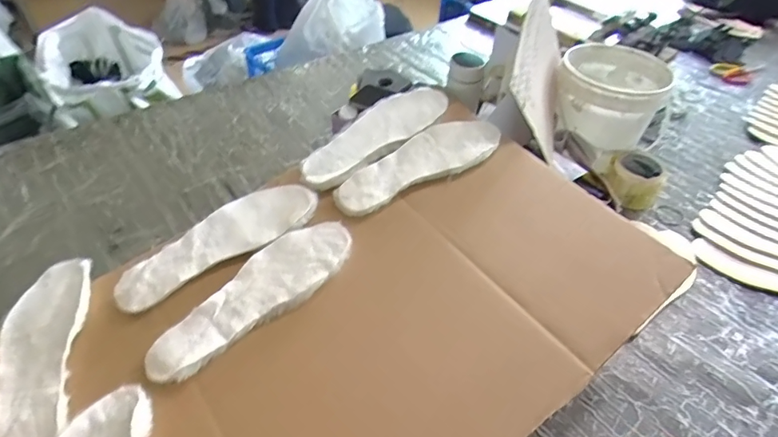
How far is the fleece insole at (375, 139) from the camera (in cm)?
75.9
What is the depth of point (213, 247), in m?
0.647
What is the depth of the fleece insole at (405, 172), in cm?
72.2
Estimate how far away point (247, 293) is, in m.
0.592
